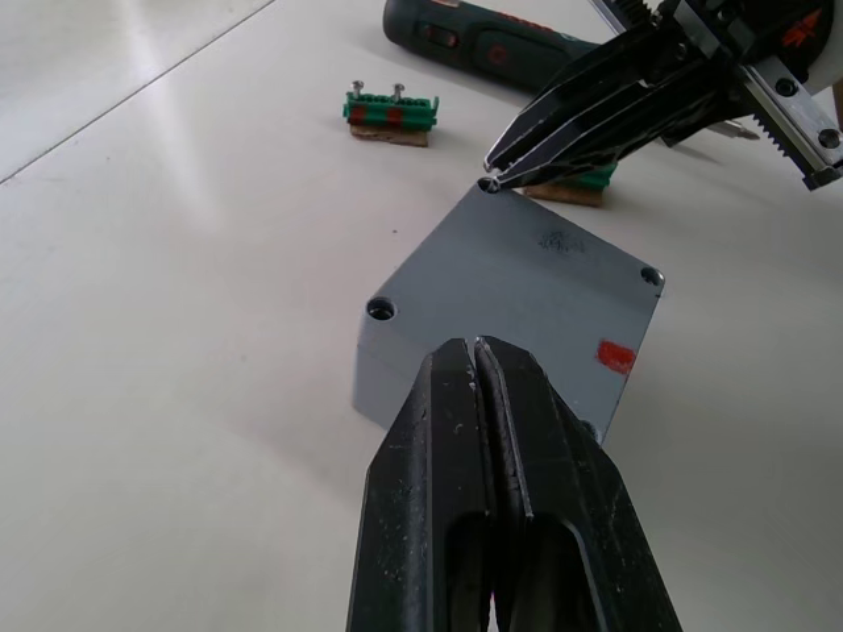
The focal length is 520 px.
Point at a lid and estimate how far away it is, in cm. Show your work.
Pixel: (522, 296)
Edges: (396, 272), (631, 366)
Size in the image = sqrt((631 - 396)^2 + (366 - 272)^2) = 253 px
Real size ≈ 7.3 cm
Depth = focal length * real size / size in the image = 520 * 7.3 / 253 = 15.0 cm
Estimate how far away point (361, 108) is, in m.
0.267
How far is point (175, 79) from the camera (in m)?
0.278
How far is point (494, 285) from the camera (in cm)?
15.8
